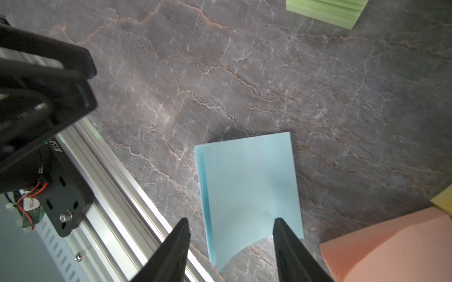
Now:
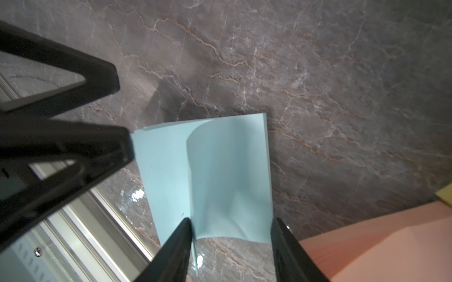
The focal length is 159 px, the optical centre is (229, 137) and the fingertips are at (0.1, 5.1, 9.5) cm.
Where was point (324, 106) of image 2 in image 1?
[340, 133]
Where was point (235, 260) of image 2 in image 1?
[267, 262]
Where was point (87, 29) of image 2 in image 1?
[152, 70]
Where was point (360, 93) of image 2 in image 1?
[366, 124]
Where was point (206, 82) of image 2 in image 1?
[247, 112]
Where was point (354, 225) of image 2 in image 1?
[369, 227]
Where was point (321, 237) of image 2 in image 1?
[342, 238]
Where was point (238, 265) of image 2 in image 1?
[269, 267]
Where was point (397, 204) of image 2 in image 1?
[401, 209]
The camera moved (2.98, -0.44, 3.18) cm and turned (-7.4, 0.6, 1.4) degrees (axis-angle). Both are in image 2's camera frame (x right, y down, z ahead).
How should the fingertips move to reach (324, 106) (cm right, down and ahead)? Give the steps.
Match in image 1: (340, 133)
Lens distortion: small, but non-square pixels can throw off triangulation
Depth ~ 9.2 cm
Right of the camera = (x - centre x) * depth / focal length = (324 - 229) * 9.2 / 159 = 5.5 cm
Down from the camera = (y - centre y) * depth / focal length = (106 - 137) * 9.2 / 159 = -1.8 cm
From the fingertips = (right, down, depth) - fingertips = (5.5, -1.8, 9.2) - (0.1, 5.1, 9.5) = (5.4, -6.9, -0.3) cm
Between the fingers? no
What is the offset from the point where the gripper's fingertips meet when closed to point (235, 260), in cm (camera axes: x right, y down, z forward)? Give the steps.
Match in image 1: (267, 262)
Lens distortion: small
Corrected for the turn = (267, 262) rotated by (7.4, -0.6, -1.4) degrees = (265, 231)
Disparity in x = 265 - 235 = 30 px
Pixels from centre = 265 - 229 = 36 px
Depth = (focal length * move right - pixels from centre * move ahead) / disparity = (159 * 2.98 - 36 * 3.18) / 30 = (473.82 - 114.48) / 30 = 359.34 / 30 = 12.0 cm
Right of the camera ~ 0.4 cm
Down from the camera ~ 8.7 cm
From the fingertips = (right, down, depth) - fingertips = (0.4, 8.7, 12.0) - (0.1, 5.1, 9.5) = (0.3, 3.6, 2.5) cm
Between the fingers? no
